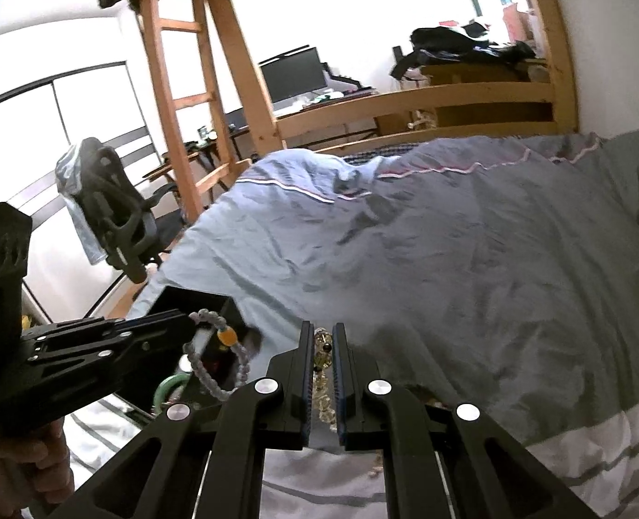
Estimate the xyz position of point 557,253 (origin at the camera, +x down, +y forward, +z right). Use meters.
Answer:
(-0.009, 0.272, 0.306)

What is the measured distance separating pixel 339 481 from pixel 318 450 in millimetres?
36

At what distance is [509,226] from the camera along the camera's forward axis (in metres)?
0.348

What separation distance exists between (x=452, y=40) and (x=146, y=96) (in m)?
2.613

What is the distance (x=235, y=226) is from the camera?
0.523 meters

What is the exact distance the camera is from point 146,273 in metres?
1.391

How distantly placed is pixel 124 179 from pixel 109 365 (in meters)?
1.434

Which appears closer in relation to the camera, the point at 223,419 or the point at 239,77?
the point at 223,419

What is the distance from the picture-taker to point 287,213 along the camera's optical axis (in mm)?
559

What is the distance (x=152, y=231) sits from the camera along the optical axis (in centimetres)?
131.1

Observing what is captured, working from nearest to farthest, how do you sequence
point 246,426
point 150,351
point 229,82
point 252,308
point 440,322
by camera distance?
point 246,426 < point 150,351 < point 440,322 < point 252,308 < point 229,82

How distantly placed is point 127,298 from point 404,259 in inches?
85.13

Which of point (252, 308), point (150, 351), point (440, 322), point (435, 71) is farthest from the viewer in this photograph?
point (435, 71)

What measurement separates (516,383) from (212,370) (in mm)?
311

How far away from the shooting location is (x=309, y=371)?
8.7 centimetres

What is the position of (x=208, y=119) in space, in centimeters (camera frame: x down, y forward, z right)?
(-119.4, 209.0, -94.9)

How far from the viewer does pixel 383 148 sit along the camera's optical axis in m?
0.833

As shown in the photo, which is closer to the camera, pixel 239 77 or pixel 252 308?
pixel 252 308

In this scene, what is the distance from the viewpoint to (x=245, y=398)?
0.072 metres

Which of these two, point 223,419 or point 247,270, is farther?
point 247,270

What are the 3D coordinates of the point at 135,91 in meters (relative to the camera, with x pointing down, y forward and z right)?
(-1.658, 1.993, -1.810)

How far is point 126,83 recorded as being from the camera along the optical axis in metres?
1.866

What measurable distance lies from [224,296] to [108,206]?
140.1 centimetres
